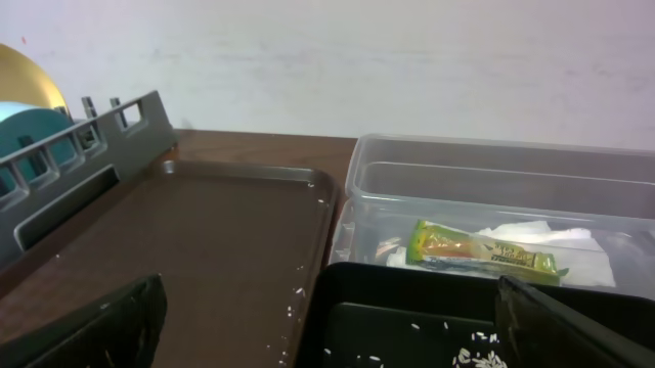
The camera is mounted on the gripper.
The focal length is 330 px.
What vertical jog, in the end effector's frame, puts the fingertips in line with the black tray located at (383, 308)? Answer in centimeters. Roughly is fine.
Down by 15 cm
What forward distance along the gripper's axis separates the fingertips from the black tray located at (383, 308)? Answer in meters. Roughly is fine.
0.15 m
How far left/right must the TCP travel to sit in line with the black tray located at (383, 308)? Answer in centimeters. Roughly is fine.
Right by 5 cm
